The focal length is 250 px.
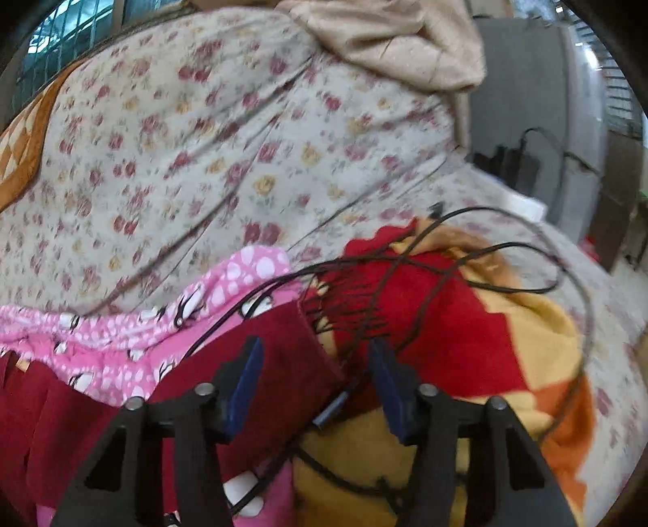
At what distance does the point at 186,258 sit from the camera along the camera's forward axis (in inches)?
10.23

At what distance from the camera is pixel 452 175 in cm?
33.1

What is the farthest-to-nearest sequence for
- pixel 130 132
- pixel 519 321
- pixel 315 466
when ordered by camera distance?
1. pixel 130 132
2. pixel 519 321
3. pixel 315 466

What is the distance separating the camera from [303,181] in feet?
0.913

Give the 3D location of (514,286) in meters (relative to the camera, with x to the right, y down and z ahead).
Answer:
(0.152, 0.007, 0.141)

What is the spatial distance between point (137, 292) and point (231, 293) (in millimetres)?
139

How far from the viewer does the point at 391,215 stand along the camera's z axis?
271 millimetres

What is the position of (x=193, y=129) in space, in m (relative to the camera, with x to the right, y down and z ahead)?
(-0.162, -0.200, 0.264)

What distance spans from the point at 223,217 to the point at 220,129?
0.128 m

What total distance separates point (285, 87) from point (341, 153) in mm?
127

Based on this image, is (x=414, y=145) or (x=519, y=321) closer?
(x=519, y=321)

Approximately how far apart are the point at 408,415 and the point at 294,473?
7.2 cm

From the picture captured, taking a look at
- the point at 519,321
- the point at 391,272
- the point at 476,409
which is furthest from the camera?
the point at 391,272

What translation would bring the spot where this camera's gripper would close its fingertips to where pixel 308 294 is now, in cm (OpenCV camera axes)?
(-0.5, -2.3, 6.1)

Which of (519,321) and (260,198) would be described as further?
(260,198)

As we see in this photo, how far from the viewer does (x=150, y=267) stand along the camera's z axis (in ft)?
0.835

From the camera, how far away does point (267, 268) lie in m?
0.237

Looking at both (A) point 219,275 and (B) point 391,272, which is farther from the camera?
(A) point 219,275

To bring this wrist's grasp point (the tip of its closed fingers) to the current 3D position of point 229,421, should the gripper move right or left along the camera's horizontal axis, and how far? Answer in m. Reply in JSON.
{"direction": "left", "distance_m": 0.028}

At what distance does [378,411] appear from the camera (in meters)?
0.108

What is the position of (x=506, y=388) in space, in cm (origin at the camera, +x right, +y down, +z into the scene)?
(10.0, 5.8, 8.8)

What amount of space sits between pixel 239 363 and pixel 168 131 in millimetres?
335

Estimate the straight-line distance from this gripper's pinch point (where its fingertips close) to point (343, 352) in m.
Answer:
0.025

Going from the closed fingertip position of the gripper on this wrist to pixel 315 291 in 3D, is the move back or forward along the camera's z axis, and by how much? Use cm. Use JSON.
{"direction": "forward", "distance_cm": 6.3}

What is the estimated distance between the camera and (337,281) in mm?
196

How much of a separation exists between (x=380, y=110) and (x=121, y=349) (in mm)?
475

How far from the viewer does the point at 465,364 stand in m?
0.108
